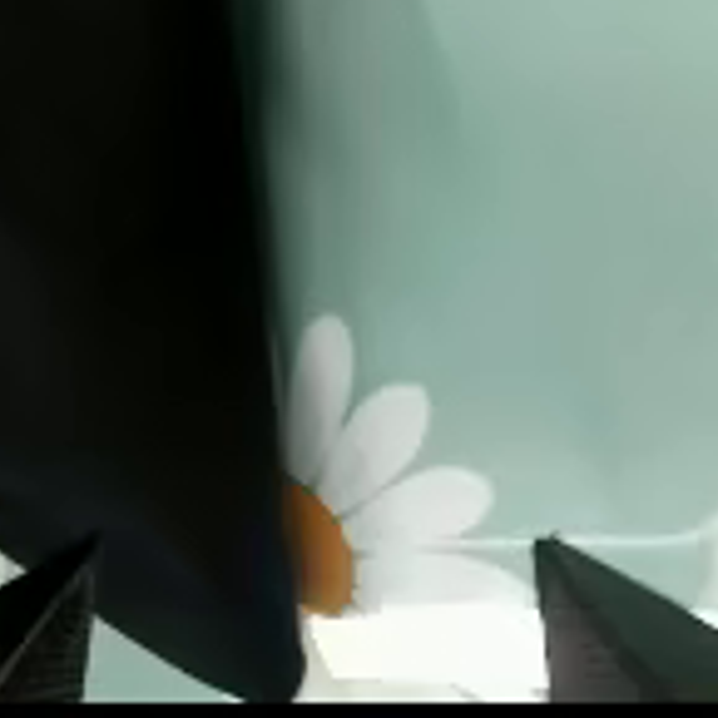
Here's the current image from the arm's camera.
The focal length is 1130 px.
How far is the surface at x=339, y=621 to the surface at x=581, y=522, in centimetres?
approx. 7.6 cm
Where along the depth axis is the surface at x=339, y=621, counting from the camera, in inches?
approx. 10.2 in
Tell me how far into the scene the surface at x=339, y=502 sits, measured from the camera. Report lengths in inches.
approx. 9.6 in
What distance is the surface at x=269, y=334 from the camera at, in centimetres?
approx. 23.1 cm
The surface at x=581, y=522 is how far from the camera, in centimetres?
approx. 20.6 cm
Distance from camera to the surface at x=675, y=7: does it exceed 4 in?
yes
